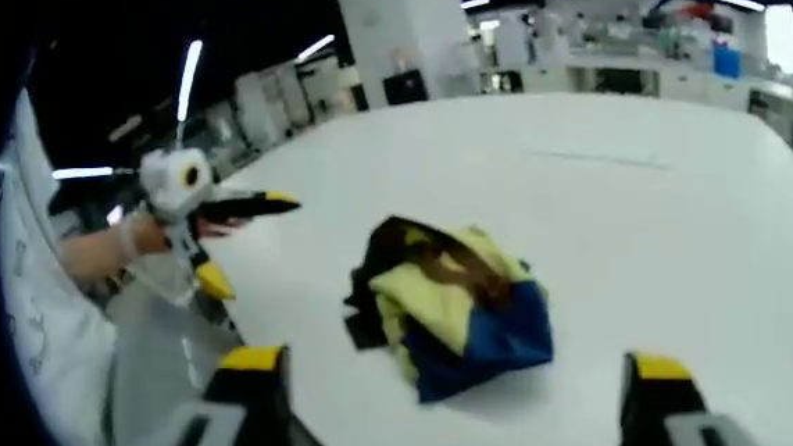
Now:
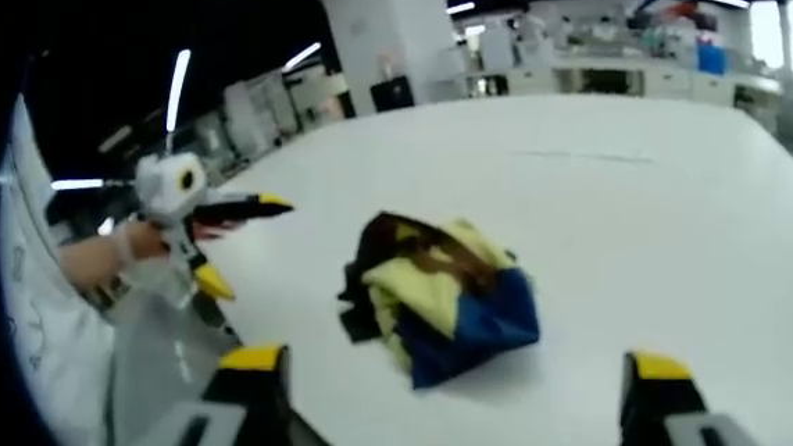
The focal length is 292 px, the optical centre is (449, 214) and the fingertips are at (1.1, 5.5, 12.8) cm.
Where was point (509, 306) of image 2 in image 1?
[522, 322]
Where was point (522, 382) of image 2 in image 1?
[534, 402]
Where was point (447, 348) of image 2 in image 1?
[456, 363]
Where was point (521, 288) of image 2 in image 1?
[535, 303]
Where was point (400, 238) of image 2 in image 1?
[410, 243]
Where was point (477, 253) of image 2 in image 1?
[489, 264]
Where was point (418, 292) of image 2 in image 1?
[427, 304]
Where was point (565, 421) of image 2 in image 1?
[574, 442]
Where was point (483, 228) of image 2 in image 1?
[495, 235]
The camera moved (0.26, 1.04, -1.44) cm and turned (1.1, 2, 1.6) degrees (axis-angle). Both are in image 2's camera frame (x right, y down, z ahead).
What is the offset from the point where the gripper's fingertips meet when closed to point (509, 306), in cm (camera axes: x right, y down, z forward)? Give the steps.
Same point in image 1: (522, 322)
Lens distortion: too large to triangulate
Depth by eye ≈ 21.0 cm
Right of the camera ≈ 4.5 cm
Down from the camera ≈ 7.0 cm
Offset = (right, down, depth) - fingertips = (4.5, 7.0, 21.0) - (1.1, 5.5, 12.8) = (3.4, 1.5, 8.2) cm
Between the fingers? no
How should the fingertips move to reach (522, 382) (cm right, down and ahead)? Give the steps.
Same point in image 1: (534, 402)
Lens distortion: too large to triangulate
Depth by eye ≈ 19.3 cm
Right of the camera ≈ 5.6 cm
Down from the camera ≈ 13.0 cm
Offset = (right, down, depth) - fingertips = (5.6, 13.0, 19.3) - (1.1, 5.5, 12.8) = (4.5, 7.5, 6.5) cm
Between the fingers? no
